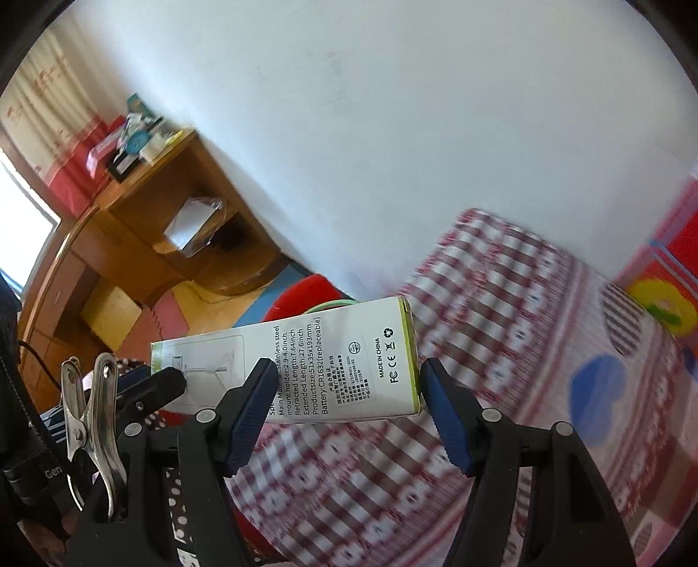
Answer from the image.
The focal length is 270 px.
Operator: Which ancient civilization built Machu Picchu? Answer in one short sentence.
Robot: The Inca built Machu Picchu.
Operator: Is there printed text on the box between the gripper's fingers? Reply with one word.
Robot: Yes
Operator: depth of the spot at (257,335)
Answer in m.
Robot: about 0.134m
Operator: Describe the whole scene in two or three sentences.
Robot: A black gripper holds a long, pale box with printed text over a bed with a patterned cover. Behind it are a plain, pale wall and a brown wooden desk with items on top. A curtain hangs beside a bright window at the upper left.
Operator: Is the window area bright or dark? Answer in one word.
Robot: Bright
Operator: For this image, is the camera closer to the spot at (429,422) or not, when compared with the spot at (270,195)? True or false?
Robot: true
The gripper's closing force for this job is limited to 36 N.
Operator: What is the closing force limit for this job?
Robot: 36 N
